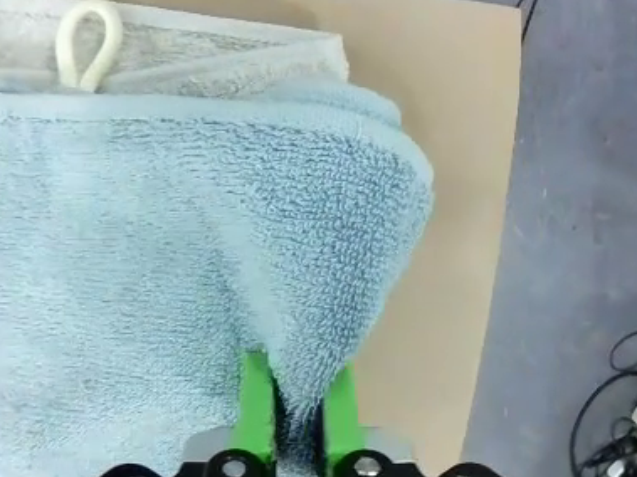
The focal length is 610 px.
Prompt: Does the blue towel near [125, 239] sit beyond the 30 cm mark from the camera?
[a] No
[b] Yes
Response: [a]

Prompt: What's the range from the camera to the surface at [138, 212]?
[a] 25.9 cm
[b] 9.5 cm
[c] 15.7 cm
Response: [c]

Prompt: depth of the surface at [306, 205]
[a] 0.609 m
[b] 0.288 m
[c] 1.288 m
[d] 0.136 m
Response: [d]

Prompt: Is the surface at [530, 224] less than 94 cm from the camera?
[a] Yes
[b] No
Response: [b]

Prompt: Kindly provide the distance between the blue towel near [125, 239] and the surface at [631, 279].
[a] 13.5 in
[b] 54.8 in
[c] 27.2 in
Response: [b]

